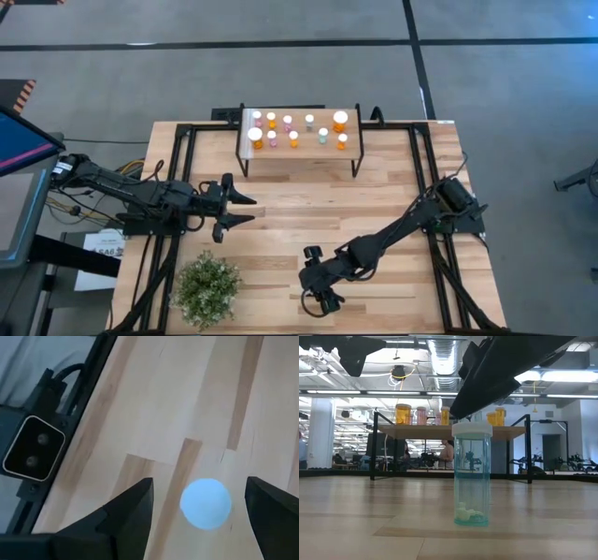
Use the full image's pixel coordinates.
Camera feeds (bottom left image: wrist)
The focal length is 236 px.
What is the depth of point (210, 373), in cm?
21.4
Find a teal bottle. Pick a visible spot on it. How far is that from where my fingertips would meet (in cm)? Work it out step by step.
Where the fingertips would meet: pixel (201, 487), depth: about 10.9 cm
Teal bottle: pixel (204, 503), depth: about 12.1 cm
Forward = object depth - fingertip depth = 12.1 - 10.9 = 1.2 cm
Right of the fingertips: about 0.3 cm
Down from the fingertips: about 1.1 cm
Total distance = sqrt(forward^2 + right^2 + down^2) = sqrt(1.2^2 + 0.3^2 + 1.1^2) = 1.7 cm
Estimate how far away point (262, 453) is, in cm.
18.7
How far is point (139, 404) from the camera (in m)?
0.213
